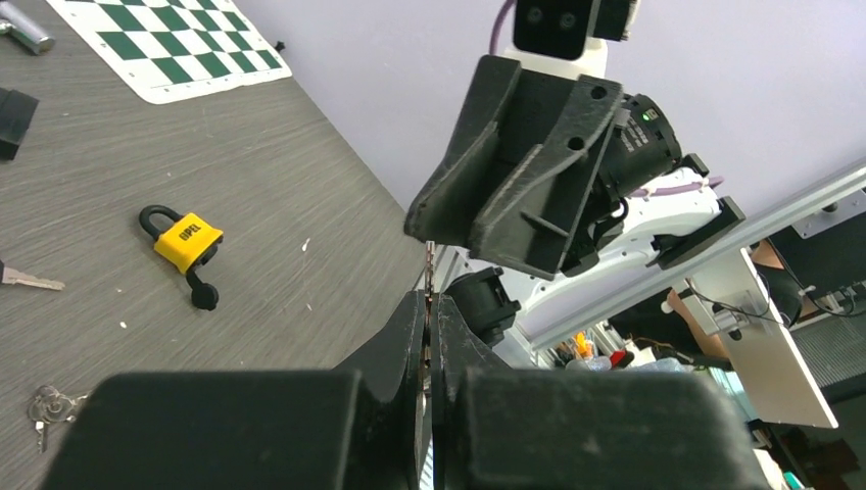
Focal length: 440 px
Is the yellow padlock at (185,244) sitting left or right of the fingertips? Left, no doubt.
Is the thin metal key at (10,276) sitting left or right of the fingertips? Left, no doubt.
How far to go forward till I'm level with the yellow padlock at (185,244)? Close to 16.4 cm.
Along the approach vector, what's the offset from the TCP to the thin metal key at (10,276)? That'd be 8.7 cm.
